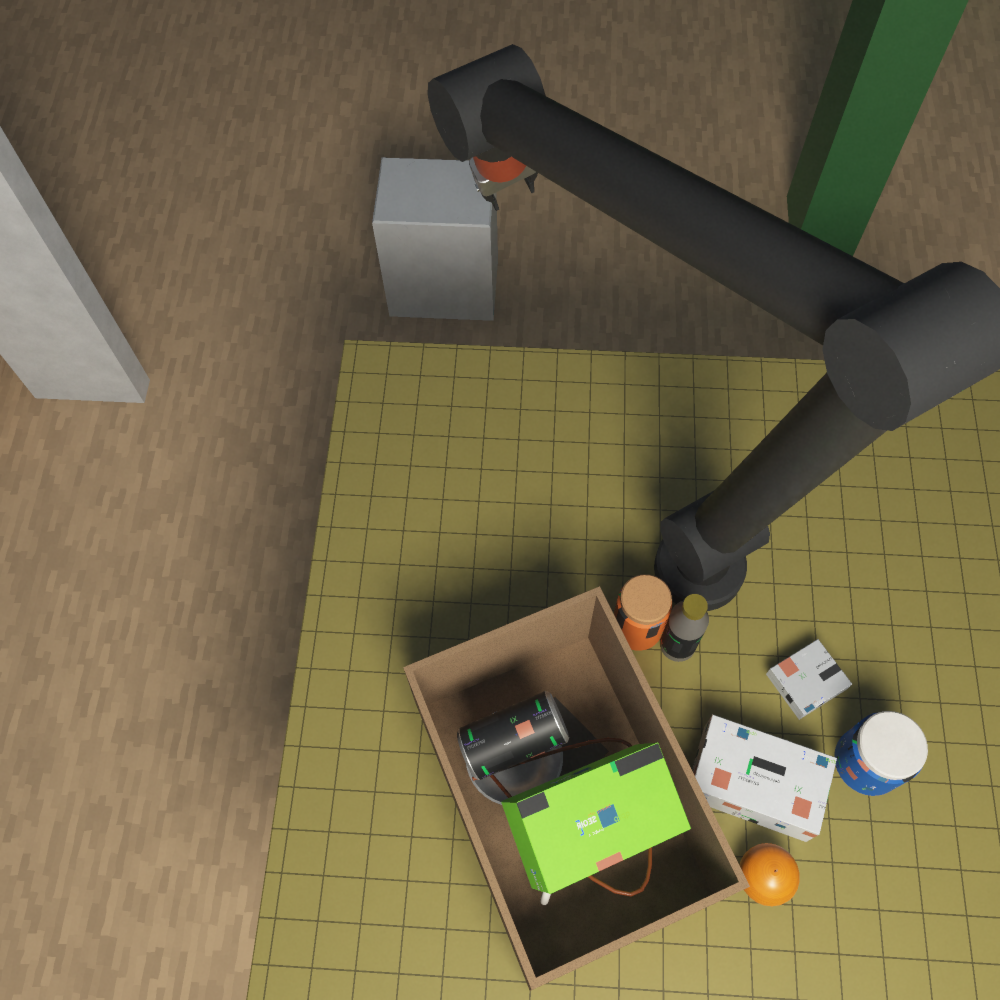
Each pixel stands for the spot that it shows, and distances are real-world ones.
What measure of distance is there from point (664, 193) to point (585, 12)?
2391 millimetres

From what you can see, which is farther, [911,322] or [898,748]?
[898,748]

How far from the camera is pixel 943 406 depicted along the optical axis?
1590 millimetres

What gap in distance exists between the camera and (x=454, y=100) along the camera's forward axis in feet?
3.75

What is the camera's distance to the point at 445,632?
4.742 feet

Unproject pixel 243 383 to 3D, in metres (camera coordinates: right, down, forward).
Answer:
(-0.619, -0.281, 2.519)

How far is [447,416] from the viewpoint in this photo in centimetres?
159.5

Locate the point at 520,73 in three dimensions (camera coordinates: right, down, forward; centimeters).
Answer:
(2.3, -47.4, 115.9)

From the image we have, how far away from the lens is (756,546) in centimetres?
134.1

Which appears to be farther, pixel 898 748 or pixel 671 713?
pixel 671 713

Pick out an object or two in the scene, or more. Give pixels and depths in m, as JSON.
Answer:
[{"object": "can", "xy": [512, 735], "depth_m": 1.222}, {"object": "box", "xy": [808, 679], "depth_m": 1.381}]

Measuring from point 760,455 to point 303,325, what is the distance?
1740 millimetres

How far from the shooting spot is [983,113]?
286.2cm

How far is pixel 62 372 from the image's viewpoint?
2.39m

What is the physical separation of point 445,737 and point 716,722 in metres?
0.35

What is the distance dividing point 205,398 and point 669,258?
3.966 feet

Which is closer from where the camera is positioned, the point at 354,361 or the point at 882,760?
the point at 882,760

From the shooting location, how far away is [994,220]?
2.70 metres
